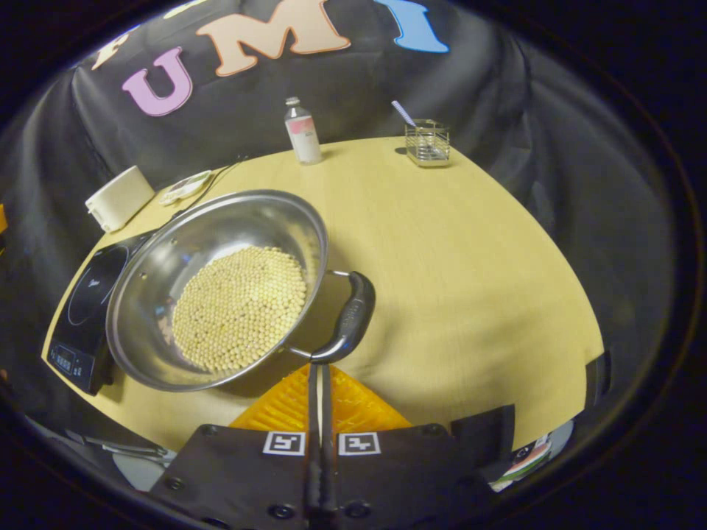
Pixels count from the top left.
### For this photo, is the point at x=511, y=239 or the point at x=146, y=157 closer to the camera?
point at x=511, y=239

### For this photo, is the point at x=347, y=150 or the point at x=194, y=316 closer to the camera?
point at x=194, y=316

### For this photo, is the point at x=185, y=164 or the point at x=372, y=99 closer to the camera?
point at x=372, y=99

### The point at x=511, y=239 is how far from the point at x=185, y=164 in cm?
88.0

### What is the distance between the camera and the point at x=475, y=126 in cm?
54.4

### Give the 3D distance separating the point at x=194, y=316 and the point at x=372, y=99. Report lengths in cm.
67.8

